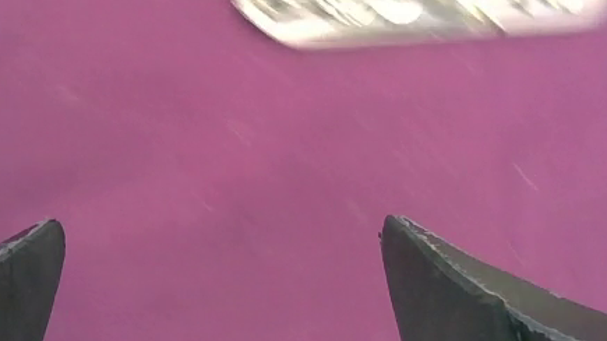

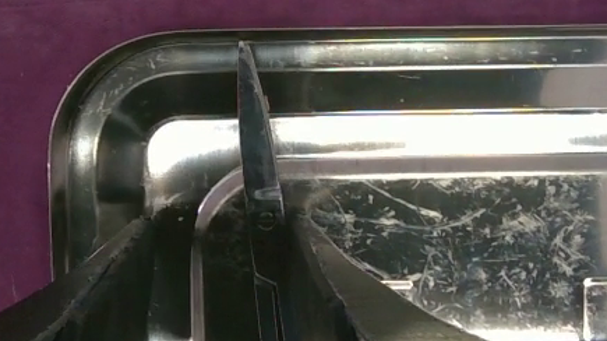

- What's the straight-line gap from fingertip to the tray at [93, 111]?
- 5 centimetres from the fingertips.
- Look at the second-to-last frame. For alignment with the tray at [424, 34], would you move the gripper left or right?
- The tray at [424, 34]? right.
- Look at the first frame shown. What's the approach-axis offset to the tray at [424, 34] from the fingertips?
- 18 centimetres ahead.
